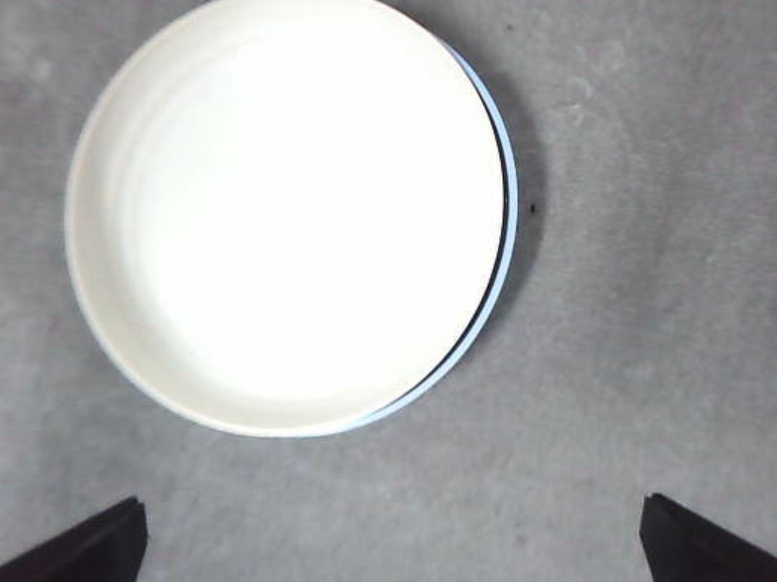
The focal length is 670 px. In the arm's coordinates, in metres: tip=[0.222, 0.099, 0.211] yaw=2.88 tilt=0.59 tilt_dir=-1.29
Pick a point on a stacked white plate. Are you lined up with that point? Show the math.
Stacked white plate: at (290, 209)
Where the gripper would land: (529, 477)
Error right in the image ≈ -0.112 m
Error up in the image ≈ 0.127 m
Image right, in the arm's axes = (cos(yaw), sin(yaw)) = (cos(2.88), sin(2.88)) = (-0.966, 0.259)
Image up, in the arm's axes = (-sin(yaw), cos(yaw)) = (-0.259, -0.966)
Move = error right * image right + error up * image up = -0.112 * (-0.966, 0.259) + 0.127 * (-0.259, -0.966) = (0.075, -0.152) m
Goal = tip + move = (0.222, 0.099) + (0.075, -0.152) = (0.297, -0.053) m
Length of the move = sqrt(0.075^2 + (-0.152)^2) = 0.169 m
Lined up (within 0.02 m)? 0.169 >= 0.02, so no
